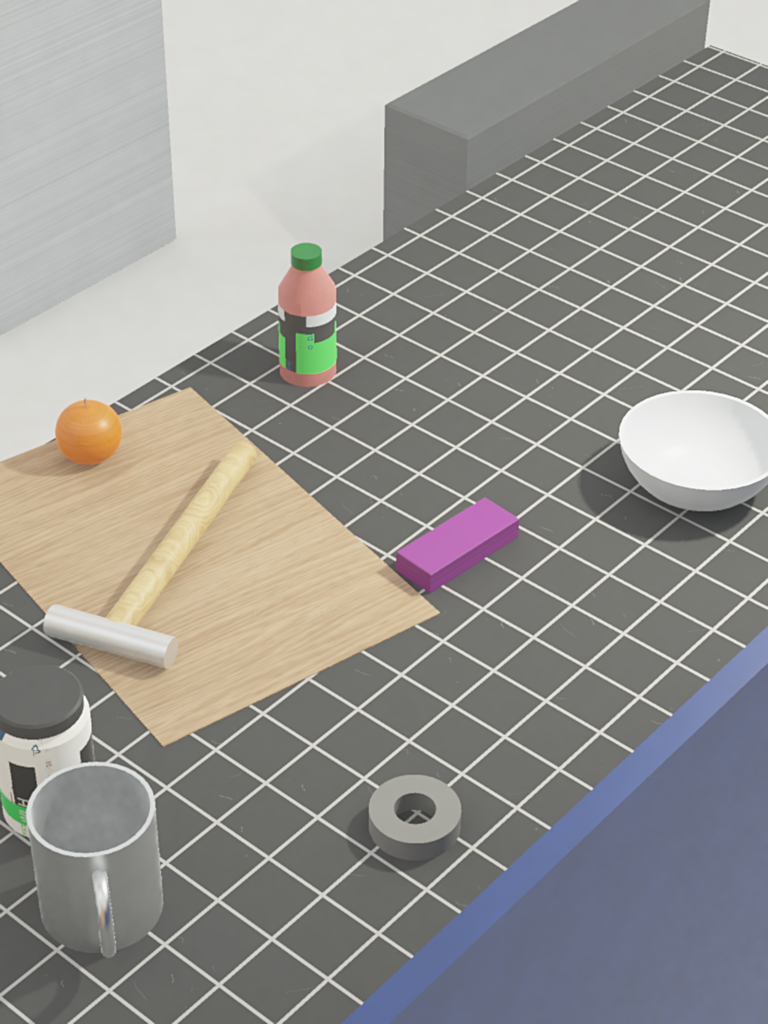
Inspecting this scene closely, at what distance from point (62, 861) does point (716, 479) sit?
760 millimetres

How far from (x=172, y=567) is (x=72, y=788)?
327mm

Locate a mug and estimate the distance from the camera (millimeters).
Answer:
(99, 883), 1371 millimeters

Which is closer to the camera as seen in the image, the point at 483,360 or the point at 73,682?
the point at 73,682

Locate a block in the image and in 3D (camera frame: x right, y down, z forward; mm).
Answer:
(457, 545), at (64, 29, 1756)

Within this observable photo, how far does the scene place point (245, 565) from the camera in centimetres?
176.5

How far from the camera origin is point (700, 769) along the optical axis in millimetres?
1349

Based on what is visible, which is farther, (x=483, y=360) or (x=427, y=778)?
(x=483, y=360)

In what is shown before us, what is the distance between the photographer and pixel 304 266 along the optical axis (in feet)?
6.25

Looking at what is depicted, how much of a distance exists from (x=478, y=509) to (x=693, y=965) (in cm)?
46.3

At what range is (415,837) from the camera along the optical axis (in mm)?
1499

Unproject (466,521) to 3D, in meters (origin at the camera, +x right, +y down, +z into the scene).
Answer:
(0.072, 0.008, 1.782)

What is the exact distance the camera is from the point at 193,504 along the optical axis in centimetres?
179.0

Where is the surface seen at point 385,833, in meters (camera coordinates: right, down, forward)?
(0.001, 0.238, 1.502)

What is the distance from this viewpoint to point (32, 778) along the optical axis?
1470 millimetres

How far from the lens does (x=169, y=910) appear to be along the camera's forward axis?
146.7cm

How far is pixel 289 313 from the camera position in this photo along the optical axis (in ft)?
6.33

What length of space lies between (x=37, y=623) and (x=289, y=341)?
1.335ft

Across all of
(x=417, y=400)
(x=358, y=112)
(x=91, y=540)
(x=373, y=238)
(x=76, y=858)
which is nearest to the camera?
(x=76, y=858)
